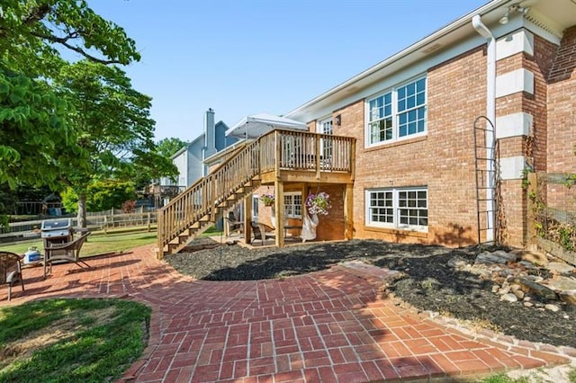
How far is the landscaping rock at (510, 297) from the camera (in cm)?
398.6
